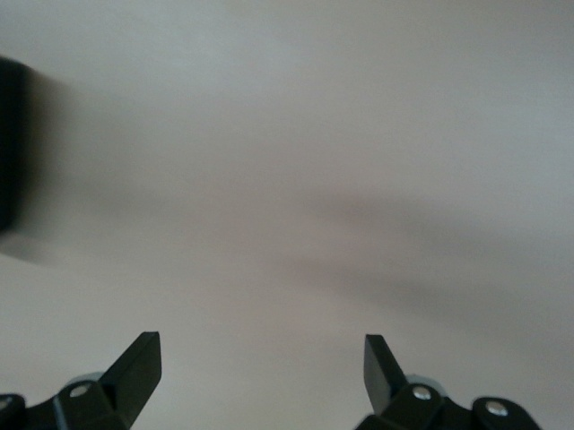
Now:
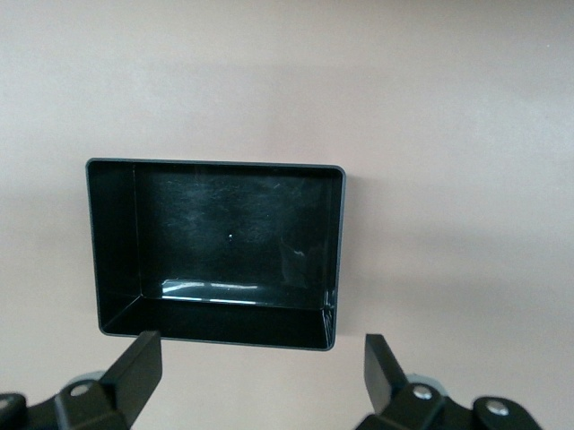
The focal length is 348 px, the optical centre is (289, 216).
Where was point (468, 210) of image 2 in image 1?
out of view
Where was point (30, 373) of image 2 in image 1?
[72, 354]
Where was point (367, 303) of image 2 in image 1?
[493, 333]
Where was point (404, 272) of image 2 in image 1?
[548, 306]
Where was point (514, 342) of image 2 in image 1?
out of view
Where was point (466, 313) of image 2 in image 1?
out of view
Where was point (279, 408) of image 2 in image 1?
out of view
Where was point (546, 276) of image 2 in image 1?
out of view
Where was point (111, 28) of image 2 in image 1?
out of view
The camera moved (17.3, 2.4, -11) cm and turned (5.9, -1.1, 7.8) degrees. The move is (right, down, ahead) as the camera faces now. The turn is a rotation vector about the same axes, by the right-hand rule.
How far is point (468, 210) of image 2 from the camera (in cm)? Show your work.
Same point in image 1: out of view, so can't triangulate
Estimated depth: about 49.5 cm
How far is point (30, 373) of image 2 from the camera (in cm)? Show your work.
Same point in image 1: (72, 354)
Lens distortion: small
Without the rotation = (72, 354) rotated by (-5.9, 1.1, -7.8) degrees = (94, 425)
Disparity in x = 94 - 30 = 64 px
Pixels from centre = 94 - 289 = -195 px
Depth = (focal length * move right - pixels from centre * move ahead) / disparity = (348 * 17.3 - (-195) * (-11)) / 64 = (6020.4 - 2145) / 64 = 3875.4 / 64 = 60.6 cm
